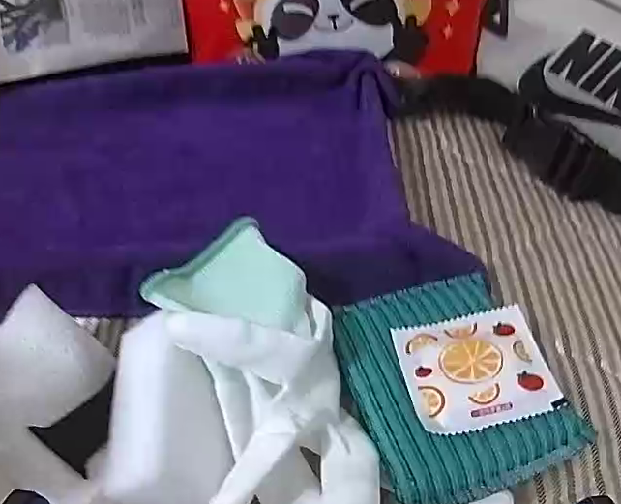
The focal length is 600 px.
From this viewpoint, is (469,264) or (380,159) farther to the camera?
(380,159)

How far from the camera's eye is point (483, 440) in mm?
227

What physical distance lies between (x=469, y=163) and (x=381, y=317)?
0.577ft

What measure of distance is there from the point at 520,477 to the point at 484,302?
9.6cm

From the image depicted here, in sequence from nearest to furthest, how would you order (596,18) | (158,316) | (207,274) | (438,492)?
(438,492) → (158,316) → (207,274) → (596,18)

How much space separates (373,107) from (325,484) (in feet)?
0.85

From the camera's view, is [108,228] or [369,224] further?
[108,228]

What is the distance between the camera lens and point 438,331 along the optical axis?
27.2 cm

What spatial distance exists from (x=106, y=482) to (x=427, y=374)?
5.59 inches

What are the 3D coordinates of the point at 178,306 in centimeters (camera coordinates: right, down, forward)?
(-5.8, 2.3, 25.6)

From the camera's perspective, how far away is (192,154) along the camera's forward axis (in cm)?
41.4

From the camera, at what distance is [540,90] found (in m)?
0.40

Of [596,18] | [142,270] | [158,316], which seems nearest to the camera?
[158,316]

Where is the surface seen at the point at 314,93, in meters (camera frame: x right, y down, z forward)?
(0.003, -0.122, 0.445)

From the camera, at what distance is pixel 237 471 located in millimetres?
219

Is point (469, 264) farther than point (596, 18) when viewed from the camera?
No

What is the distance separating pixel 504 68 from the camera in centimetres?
42.0

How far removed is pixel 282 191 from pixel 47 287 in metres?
0.16

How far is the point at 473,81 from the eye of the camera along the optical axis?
1.464 ft

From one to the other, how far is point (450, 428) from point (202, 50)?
1.163 ft

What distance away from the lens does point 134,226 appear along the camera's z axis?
36.2 centimetres

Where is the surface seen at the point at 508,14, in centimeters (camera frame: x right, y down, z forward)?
(14.3, -17.8, 39.7)

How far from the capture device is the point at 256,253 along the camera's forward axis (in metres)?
0.28
